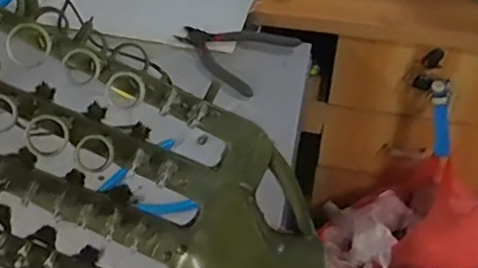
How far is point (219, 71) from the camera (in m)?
0.795
